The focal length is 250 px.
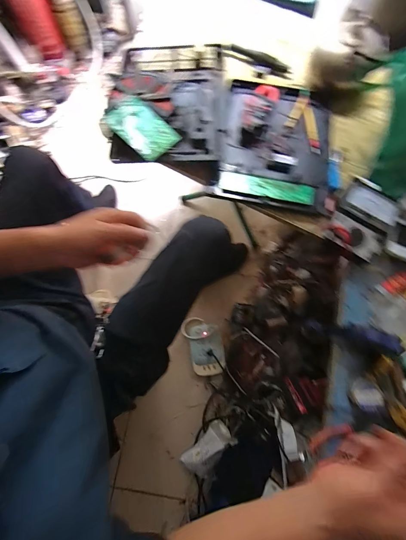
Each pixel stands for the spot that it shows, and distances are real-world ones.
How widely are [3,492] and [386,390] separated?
60.5cm

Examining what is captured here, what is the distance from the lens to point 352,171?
606mm

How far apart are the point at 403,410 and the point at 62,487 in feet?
1.851

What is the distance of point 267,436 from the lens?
2.622ft

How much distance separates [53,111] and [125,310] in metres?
1.225

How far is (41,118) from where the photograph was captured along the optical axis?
46.51 inches

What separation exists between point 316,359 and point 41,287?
0.795 metres

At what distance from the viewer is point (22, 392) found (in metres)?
0.256

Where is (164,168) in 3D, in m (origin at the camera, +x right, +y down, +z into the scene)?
(-0.156, -0.416, 1.024)

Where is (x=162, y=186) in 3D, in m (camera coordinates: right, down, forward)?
(-0.174, -0.364, 1.082)

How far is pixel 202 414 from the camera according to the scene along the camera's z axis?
2.912 ft

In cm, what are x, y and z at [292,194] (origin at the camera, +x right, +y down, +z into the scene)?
(21.0, -17.8, 59.0)

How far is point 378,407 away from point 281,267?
53.6cm

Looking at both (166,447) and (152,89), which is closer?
(152,89)

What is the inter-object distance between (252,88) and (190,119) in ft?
0.667

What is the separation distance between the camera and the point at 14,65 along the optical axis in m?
1.084

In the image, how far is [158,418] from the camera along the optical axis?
34.95 inches

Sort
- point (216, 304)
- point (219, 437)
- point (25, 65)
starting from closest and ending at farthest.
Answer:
point (219, 437), point (216, 304), point (25, 65)

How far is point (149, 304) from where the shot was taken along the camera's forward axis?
1.812ft

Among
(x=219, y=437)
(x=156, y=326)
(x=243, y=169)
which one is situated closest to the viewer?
(x=156, y=326)

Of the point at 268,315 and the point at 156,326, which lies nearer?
the point at 156,326

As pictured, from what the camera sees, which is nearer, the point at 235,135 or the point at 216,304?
the point at 235,135

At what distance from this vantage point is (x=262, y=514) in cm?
31.4
